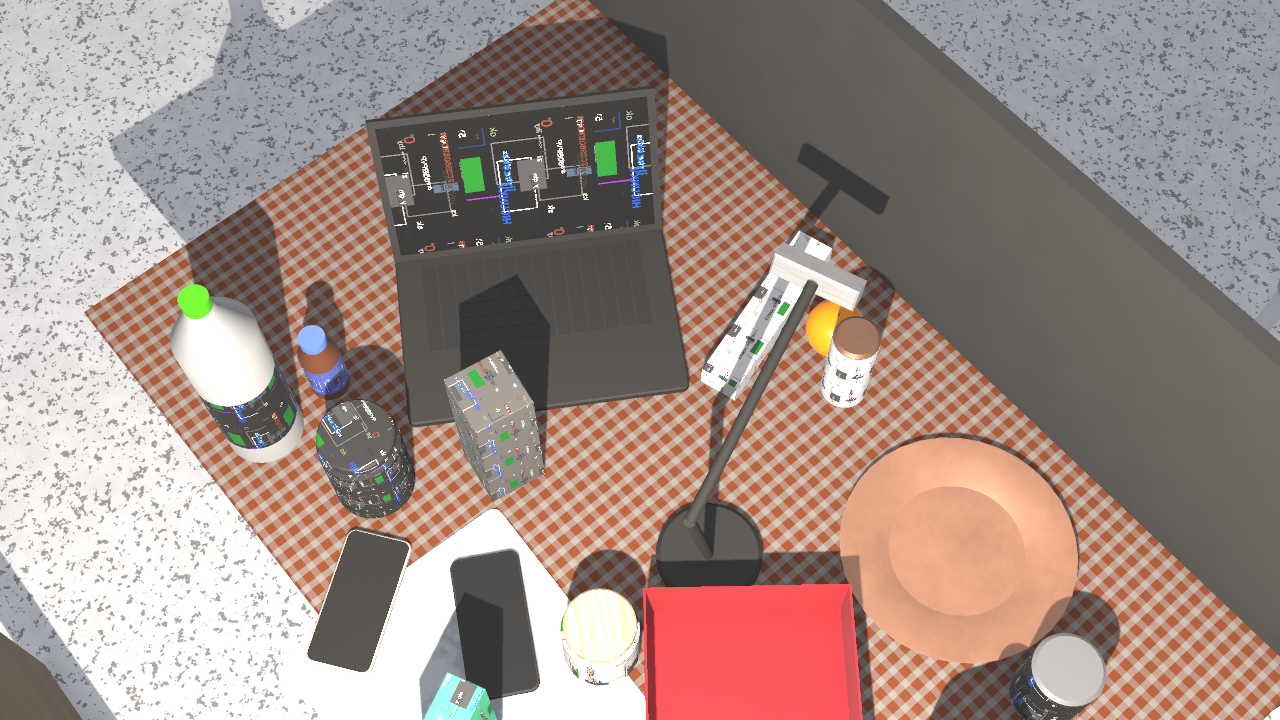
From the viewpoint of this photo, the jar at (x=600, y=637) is 1.5 m away.
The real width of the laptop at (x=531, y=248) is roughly 0.3 m.
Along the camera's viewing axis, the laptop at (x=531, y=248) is 1.8 m out.
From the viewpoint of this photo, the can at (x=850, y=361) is 1.6 m away.
